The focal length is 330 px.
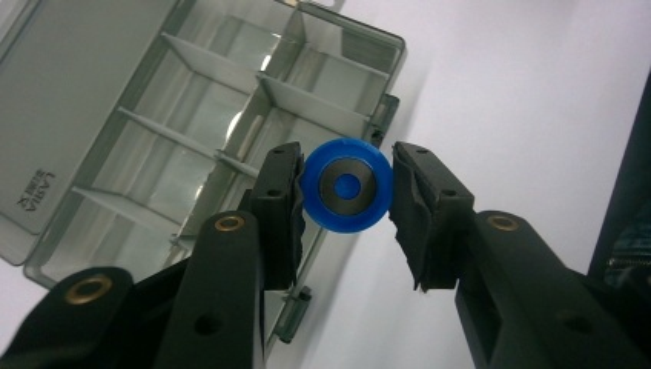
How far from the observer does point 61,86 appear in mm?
225

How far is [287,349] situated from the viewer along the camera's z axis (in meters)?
0.195

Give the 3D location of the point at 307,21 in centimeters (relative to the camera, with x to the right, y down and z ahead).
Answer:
(-1.1, -9.7, 19.7)

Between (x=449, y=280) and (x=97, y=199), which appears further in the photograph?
(x=97, y=199)

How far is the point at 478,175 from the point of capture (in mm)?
206

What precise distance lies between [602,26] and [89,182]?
334 millimetres

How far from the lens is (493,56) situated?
0.719 feet

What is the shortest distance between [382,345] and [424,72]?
172 millimetres

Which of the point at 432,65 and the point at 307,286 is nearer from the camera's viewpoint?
the point at 307,286

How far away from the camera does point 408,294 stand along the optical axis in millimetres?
197

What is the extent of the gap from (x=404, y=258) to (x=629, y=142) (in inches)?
6.41

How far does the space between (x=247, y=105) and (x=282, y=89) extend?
0.067 ft

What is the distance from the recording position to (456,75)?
218 millimetres

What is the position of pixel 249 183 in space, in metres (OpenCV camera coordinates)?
(-0.048, -0.001, 0.210)

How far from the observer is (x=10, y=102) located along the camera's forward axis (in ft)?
0.739

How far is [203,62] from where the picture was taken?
200 mm

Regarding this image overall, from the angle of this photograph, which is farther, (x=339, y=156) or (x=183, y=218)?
(x=183, y=218)
